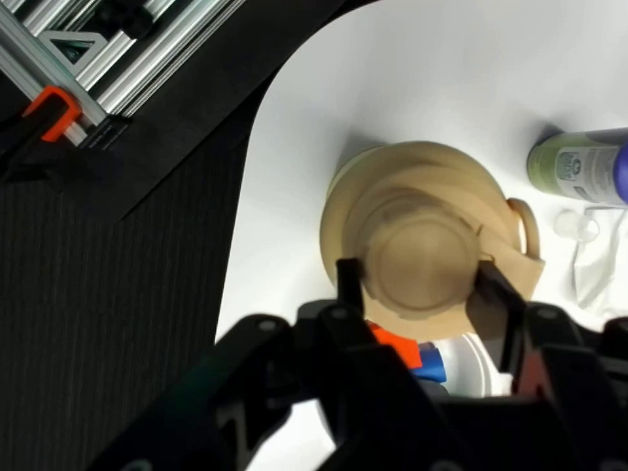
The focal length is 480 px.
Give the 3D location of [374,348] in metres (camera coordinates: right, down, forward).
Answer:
(0.013, 0.024, 0.102)

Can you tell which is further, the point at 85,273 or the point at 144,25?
the point at 85,273

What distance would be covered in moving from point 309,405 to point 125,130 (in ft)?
0.969

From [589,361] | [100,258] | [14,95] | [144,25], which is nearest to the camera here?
[589,361]

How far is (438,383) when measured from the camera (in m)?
0.393

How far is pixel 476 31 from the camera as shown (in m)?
0.388

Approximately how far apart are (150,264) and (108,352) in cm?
26.7

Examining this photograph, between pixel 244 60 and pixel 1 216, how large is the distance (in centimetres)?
107.1

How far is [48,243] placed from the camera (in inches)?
47.58

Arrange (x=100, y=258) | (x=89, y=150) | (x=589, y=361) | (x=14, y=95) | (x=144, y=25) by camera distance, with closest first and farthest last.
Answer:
(x=589, y=361)
(x=144, y=25)
(x=14, y=95)
(x=89, y=150)
(x=100, y=258)

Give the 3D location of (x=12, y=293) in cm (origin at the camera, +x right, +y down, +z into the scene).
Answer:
(-76.6, 14.7, 123.9)

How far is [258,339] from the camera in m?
0.113

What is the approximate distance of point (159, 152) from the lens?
416 mm

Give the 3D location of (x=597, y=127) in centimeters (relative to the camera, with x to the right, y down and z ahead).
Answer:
(23.8, -9.1, 39.8)

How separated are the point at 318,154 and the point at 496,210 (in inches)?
9.71

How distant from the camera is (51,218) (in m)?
1.195

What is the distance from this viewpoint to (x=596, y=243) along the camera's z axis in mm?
406

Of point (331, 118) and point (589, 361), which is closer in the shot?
point (589, 361)

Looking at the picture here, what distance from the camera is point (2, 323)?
4.125 feet

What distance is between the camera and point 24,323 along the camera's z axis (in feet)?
4.117

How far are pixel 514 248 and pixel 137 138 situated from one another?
33.9cm

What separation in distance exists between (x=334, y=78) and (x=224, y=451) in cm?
35.9

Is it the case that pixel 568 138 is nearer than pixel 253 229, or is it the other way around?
pixel 568 138
